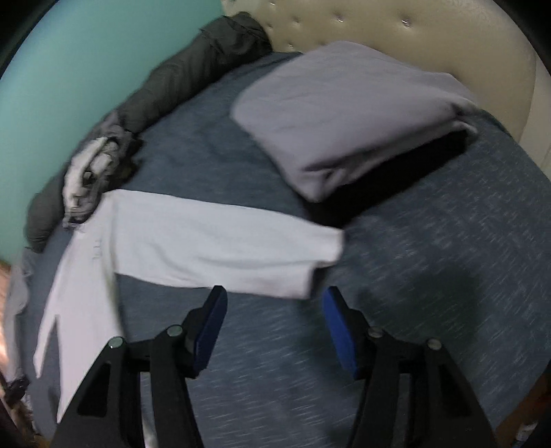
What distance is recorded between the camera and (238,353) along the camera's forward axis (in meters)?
0.191

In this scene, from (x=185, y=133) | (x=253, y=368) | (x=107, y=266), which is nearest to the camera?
(x=253, y=368)

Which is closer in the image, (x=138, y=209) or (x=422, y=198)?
(x=422, y=198)

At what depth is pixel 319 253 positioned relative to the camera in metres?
0.207

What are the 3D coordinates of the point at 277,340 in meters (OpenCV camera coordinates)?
(0.001, 0.098, 0.184)

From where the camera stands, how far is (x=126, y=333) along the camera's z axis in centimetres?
25.4

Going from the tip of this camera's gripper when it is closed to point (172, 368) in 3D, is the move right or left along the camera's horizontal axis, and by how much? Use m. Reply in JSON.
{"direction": "left", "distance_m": 0.036}

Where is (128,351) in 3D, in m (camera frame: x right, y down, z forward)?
(-0.060, 0.047, 0.062)

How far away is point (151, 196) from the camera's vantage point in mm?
398

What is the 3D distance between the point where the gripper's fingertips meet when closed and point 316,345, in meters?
0.079

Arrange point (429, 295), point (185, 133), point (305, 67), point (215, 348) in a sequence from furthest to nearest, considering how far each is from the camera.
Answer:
point (185, 133)
point (305, 67)
point (215, 348)
point (429, 295)

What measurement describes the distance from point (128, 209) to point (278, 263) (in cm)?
42.0

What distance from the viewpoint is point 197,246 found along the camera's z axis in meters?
0.280

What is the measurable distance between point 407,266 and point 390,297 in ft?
0.111

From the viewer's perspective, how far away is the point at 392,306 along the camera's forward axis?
0.158 metres

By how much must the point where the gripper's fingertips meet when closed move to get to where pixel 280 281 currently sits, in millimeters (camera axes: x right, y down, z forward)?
(3, 7, 75)

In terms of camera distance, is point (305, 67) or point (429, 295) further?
point (305, 67)

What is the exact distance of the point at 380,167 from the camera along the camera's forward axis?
222mm

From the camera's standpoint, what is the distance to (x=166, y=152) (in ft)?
1.659

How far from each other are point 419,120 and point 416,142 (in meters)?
0.023

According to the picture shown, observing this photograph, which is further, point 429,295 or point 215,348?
point 215,348

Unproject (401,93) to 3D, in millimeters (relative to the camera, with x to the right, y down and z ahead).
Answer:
(121, -139, 144)

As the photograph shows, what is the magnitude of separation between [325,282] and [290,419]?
0.449ft

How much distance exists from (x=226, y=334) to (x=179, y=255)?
140mm

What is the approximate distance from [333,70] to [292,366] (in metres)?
0.347

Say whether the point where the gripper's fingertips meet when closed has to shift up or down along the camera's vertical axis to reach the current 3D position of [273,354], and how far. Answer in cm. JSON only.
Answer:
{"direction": "down", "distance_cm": 7.3}

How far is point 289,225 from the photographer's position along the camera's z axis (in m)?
0.235
